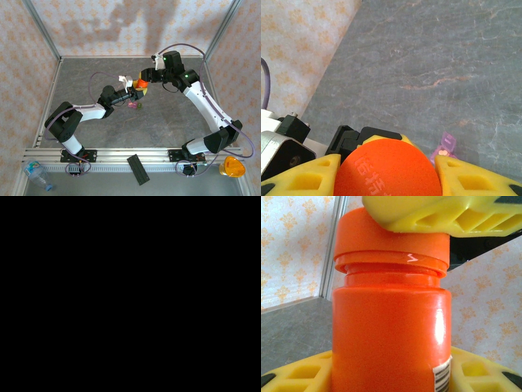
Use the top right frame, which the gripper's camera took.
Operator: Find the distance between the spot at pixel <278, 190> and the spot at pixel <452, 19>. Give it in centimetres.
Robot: 51.3 cm.
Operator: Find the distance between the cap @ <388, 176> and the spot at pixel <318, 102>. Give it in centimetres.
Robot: 63.7 cm.
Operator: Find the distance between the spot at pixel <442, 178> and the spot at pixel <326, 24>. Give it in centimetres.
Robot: 78.1 cm.
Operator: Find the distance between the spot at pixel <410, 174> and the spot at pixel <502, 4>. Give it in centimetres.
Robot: 48.4 cm.
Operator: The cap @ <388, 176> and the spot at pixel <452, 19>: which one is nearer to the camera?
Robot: The cap @ <388, 176>.
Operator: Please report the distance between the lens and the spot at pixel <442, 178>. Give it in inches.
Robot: 3.0 in.
